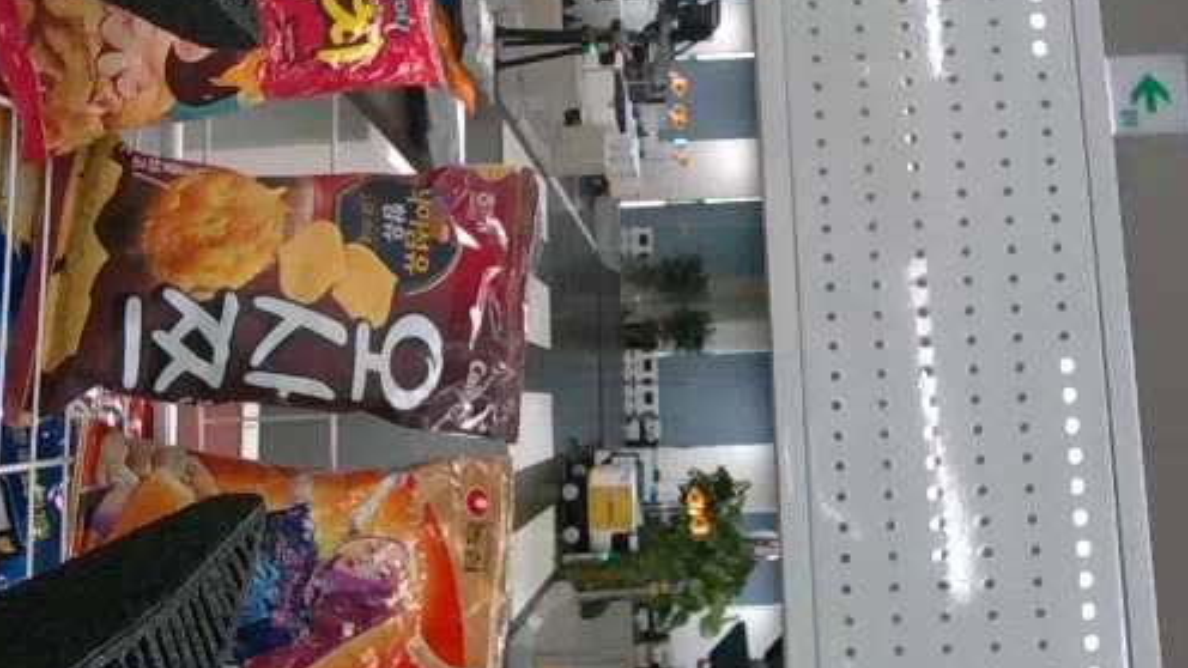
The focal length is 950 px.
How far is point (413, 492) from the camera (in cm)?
47.3
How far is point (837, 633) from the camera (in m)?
0.481
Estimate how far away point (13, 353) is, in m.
0.427
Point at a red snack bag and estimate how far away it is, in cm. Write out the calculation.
Location: (207, 283)
Edge pixels: (30, 278), (522, 312)
Apparent size = sqrt((522 - 30)^2 + (312 - 278)^2) = 493 px
Actual size ≈ 24.1 cm
Depth = focal length * actual size / apparent size = 950 * 24.1 / 493 = 46.4 cm
